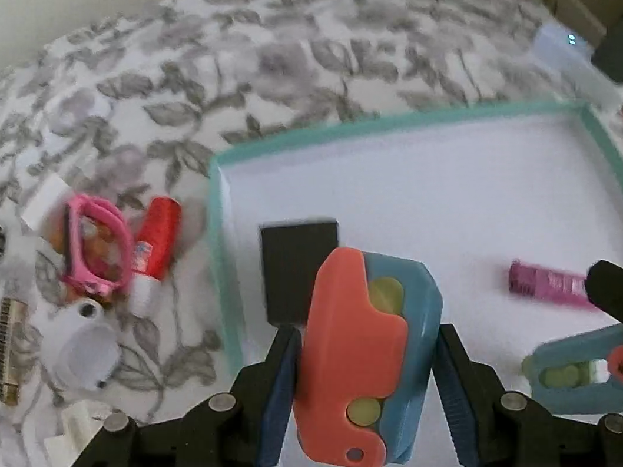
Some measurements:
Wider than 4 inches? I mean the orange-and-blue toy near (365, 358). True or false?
false
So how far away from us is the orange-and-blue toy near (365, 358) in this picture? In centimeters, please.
That's 10.2 centimeters.
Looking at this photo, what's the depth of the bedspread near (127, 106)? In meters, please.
It's about 0.256 meters away.
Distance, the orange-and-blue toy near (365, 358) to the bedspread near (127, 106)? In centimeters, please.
Straight line: 30.2 centimeters.
